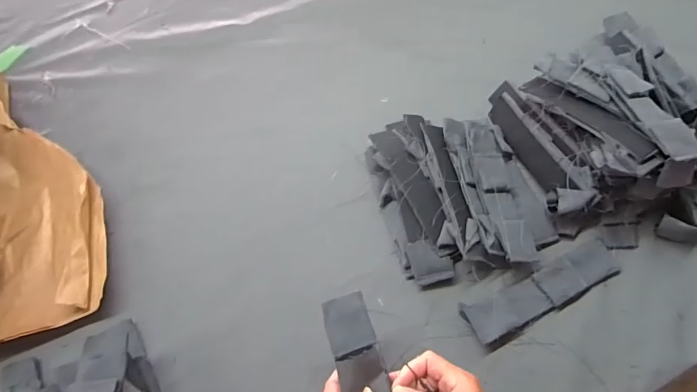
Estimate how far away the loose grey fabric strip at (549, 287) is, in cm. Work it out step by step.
Opposite edges: (471, 329), (615, 256)
Real span ~ 19.4 cm
Apparent span = sqrt((615 - 471)**2 + (329 - 256)**2) = 161 px
Focal length ~ 450 px
Distance = focal length * real span / apparent span = 450 * 19.4 / 161 = 54.2 cm
